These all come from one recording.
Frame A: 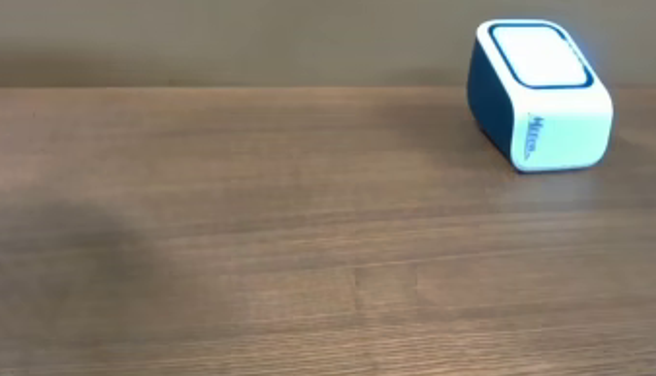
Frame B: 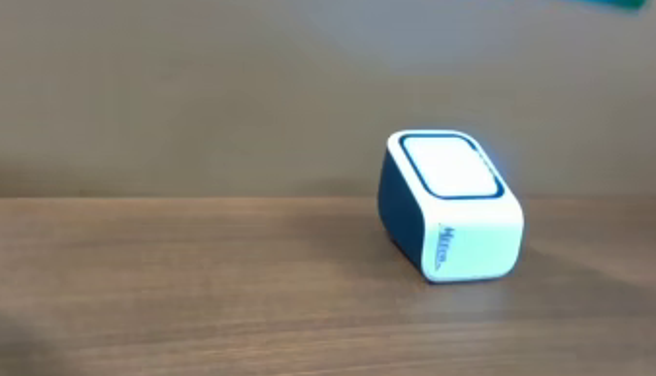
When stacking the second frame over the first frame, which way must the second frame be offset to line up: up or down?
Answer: up
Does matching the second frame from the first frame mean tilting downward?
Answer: no
